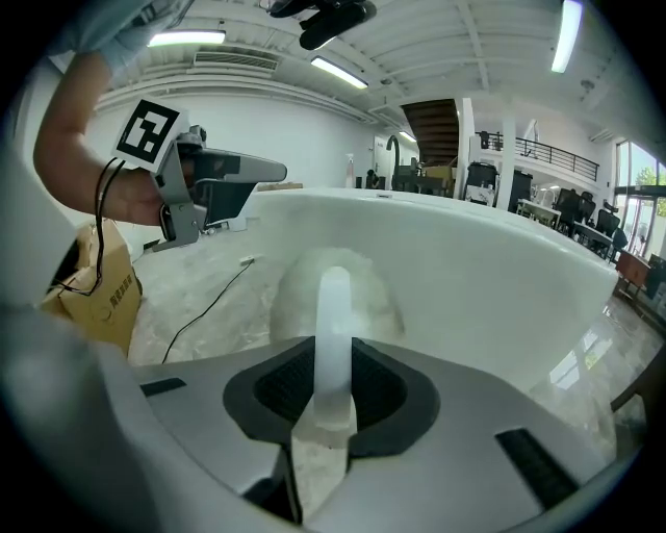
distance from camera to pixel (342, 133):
3.50 m.
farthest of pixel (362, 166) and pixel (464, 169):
Pixel (362, 166).
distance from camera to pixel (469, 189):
1.94 m.
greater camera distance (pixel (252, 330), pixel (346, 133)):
Pixel (346, 133).
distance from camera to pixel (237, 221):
2.22 m.
